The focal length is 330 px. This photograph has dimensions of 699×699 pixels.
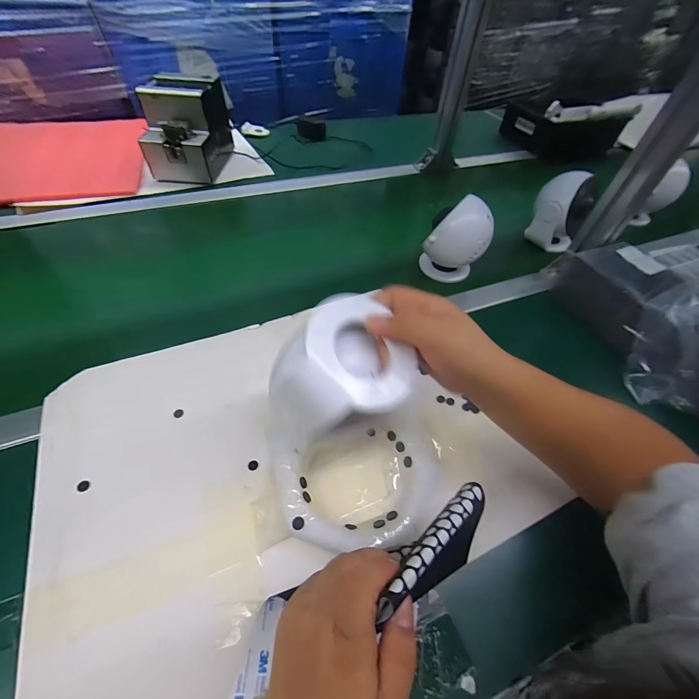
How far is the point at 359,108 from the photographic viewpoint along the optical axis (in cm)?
109.0

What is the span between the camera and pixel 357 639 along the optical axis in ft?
0.530

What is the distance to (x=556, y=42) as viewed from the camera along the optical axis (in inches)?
47.94

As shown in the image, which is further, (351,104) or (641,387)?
(351,104)

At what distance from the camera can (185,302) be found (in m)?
1.233

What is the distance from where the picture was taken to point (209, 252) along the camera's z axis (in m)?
1.214

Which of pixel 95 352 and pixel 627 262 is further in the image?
pixel 95 352

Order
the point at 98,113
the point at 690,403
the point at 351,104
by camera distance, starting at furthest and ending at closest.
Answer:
the point at 351,104, the point at 98,113, the point at 690,403

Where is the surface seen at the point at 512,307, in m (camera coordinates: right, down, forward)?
(0.291, -0.076, 0.585)

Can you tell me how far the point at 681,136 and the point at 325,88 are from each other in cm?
95.9

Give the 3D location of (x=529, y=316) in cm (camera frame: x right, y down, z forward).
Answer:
(30.8, -5.6, 56.2)

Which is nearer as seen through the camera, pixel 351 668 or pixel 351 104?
pixel 351 668

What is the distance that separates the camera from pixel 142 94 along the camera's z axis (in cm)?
63.2

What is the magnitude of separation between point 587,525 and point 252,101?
1225 mm

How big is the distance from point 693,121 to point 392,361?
19.86 inches

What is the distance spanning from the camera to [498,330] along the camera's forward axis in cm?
61.8

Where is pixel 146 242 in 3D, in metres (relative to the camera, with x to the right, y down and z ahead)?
(-0.676, -0.358, 1.094)

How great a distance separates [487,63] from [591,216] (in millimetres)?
1142

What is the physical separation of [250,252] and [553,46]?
4.523 feet

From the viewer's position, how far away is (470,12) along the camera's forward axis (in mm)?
619

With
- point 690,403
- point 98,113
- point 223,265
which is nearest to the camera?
point 690,403

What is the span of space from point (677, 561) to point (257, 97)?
4.110 ft

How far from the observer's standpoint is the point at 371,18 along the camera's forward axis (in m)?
0.932
